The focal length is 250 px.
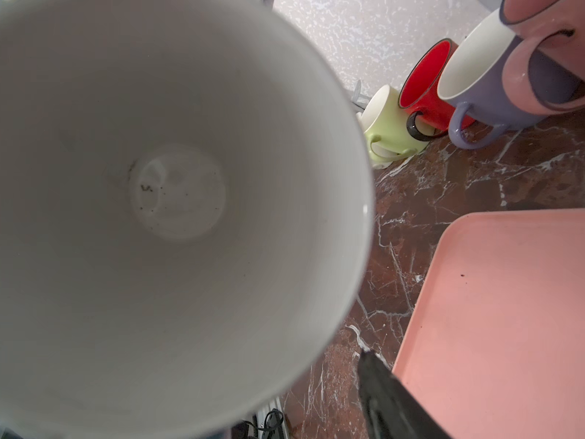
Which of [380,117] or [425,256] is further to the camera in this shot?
[380,117]

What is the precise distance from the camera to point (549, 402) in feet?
0.609

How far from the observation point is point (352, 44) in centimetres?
57.2

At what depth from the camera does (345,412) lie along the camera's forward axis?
357mm

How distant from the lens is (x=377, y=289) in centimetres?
40.4

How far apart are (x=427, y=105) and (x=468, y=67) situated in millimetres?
53

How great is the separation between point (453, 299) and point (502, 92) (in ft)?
0.652

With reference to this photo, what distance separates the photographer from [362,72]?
0.636 m

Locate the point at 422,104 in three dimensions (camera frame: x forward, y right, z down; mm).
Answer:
(348, 172, -144)

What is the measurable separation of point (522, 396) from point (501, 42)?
1.039ft

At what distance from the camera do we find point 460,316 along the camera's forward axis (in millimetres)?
265

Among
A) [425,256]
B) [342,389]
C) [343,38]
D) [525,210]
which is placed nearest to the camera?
[525,210]

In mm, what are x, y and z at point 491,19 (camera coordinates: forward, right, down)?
(279, 207, -196)

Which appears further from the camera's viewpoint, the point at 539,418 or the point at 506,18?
the point at 506,18

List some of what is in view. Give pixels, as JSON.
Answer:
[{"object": "mug", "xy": [121, 189]}]

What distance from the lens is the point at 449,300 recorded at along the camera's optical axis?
28.4cm

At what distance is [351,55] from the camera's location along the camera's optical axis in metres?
0.602

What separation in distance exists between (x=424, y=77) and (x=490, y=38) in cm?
10.7
